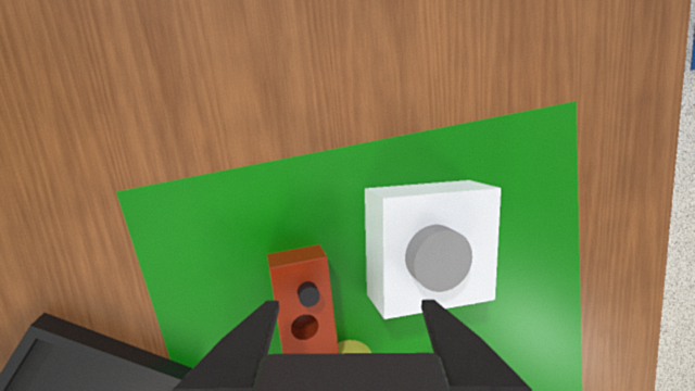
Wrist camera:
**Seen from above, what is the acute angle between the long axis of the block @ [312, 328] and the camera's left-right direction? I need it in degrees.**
84 degrees.

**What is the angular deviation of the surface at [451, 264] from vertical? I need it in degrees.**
90 degrees.

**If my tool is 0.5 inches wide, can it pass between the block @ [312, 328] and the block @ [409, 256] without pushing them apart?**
Yes.

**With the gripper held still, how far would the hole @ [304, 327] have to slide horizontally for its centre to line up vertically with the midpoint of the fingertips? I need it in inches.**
1.2 inches.

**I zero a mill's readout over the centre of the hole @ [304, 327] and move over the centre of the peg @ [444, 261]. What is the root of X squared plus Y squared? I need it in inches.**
3.2 inches.

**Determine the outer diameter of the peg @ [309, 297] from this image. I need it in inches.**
0.4 inches.

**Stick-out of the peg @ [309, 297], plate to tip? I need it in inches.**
0.3 inches.

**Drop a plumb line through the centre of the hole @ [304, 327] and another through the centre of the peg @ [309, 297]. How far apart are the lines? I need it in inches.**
0.8 inches.

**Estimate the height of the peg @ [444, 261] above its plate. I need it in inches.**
0.5 inches.

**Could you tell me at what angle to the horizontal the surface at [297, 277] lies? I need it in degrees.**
1 degree.

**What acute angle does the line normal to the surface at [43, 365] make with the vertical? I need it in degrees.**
0 degrees.

